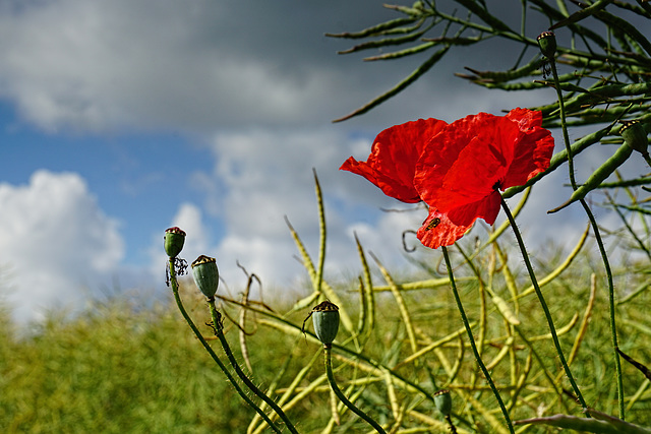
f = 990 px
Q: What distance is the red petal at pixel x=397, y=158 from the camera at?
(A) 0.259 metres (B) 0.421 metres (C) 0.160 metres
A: (B) 0.421 metres
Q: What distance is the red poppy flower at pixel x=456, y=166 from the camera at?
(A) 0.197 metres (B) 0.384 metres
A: (B) 0.384 metres
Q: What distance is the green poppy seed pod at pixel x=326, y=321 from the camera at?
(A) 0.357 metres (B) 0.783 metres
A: (A) 0.357 metres
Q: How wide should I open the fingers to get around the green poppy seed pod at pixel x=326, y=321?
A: 0.009 metres
